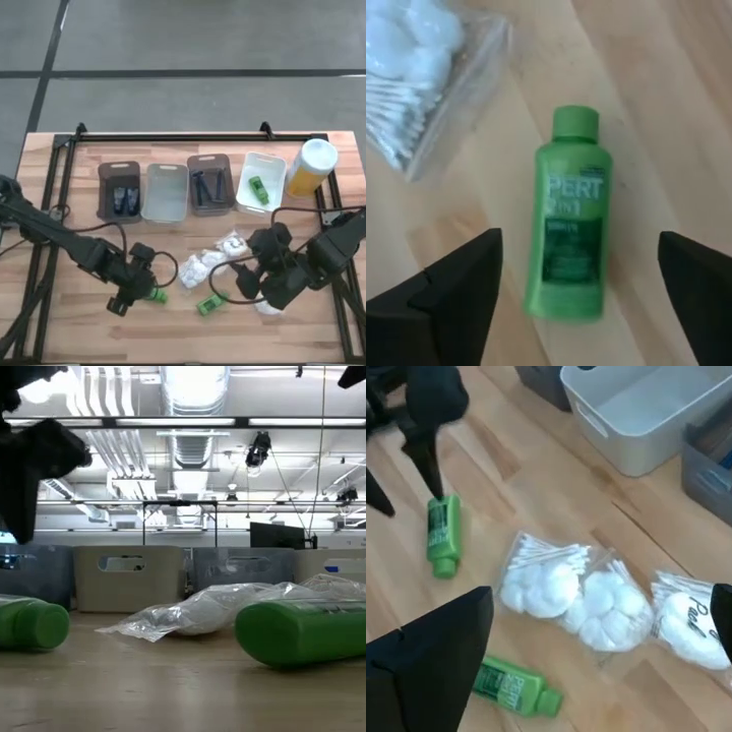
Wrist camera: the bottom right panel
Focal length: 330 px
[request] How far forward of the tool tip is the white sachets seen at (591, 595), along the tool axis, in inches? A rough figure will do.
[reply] 7 in
